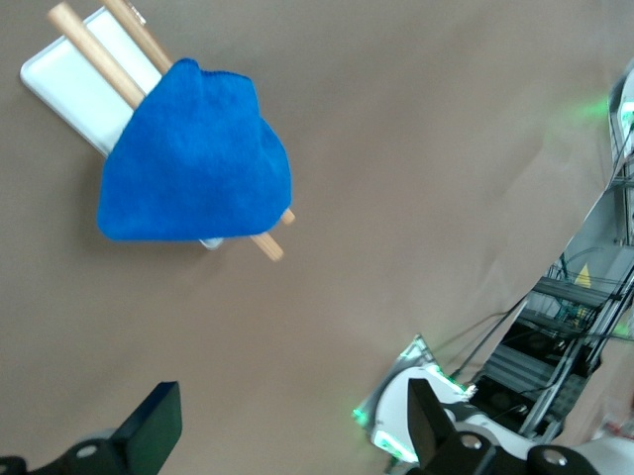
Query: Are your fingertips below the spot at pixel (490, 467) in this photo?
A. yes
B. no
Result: B.
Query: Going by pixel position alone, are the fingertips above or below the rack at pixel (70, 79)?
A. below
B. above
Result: A.
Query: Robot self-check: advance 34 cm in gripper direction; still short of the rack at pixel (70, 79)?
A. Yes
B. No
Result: B.
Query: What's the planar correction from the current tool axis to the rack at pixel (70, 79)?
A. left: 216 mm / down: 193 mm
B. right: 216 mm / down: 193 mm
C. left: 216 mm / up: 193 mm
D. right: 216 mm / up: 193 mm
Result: C.
